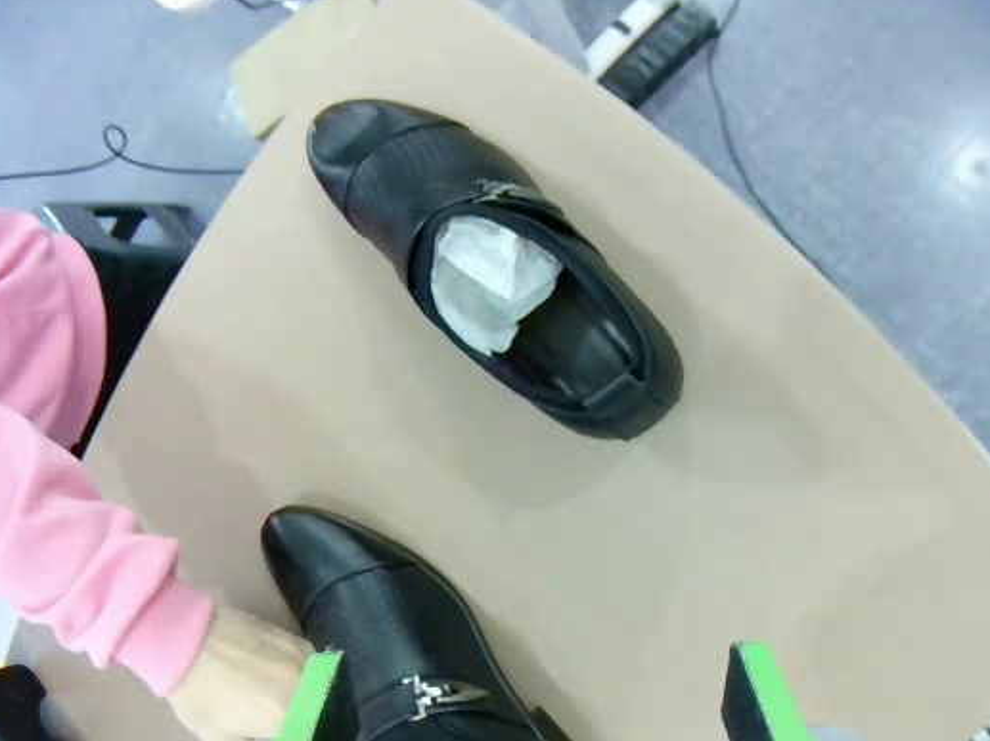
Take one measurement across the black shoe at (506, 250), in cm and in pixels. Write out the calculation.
Actual size ≈ 7.7 cm
Endpoints: (432, 319), (555, 207)
Size in the image = √((555 − 432)² + (319 − 207)²) = 166 px
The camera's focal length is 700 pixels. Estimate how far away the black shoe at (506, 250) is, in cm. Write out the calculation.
Distance = focal length × actual size / size in the image = 700 × 7.7 / 166 = 32.5 cm
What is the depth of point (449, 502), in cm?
41.3
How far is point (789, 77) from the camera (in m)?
1.07
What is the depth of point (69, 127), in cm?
164.8
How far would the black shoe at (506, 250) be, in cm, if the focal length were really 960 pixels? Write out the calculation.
Distance = focal length × actual size / size in the image = 960 × 7.7 / 166 = 44.5 cm
